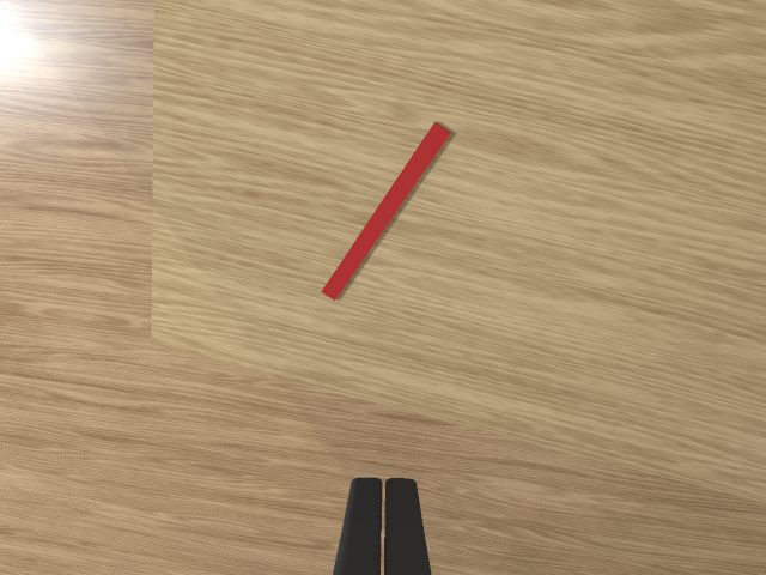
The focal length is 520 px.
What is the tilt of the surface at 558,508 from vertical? 90 deg
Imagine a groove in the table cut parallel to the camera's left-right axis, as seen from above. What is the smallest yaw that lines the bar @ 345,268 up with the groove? 57 deg
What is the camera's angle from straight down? 26 deg
